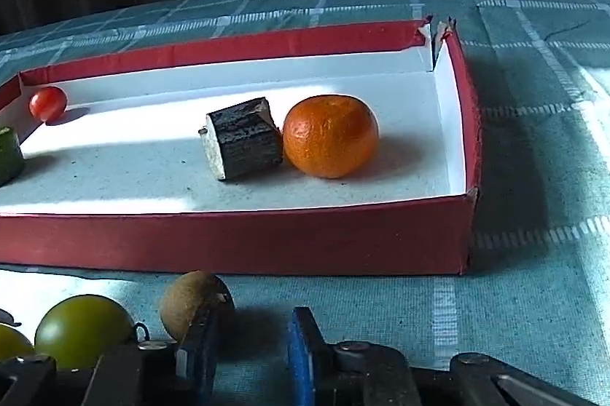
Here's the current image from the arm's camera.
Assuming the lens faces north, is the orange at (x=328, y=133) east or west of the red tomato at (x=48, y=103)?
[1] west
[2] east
[2]
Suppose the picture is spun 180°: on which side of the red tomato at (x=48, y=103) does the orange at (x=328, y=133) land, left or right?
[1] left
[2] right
[1]
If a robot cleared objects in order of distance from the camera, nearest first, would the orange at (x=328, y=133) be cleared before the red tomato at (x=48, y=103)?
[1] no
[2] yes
[2]
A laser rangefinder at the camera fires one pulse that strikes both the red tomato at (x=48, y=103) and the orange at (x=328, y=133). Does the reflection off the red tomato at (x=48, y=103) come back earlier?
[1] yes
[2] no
[2]
